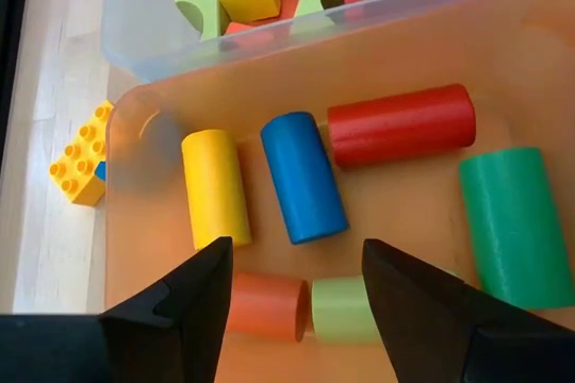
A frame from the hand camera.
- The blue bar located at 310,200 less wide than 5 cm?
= yes
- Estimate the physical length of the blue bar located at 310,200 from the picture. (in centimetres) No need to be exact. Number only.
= 6
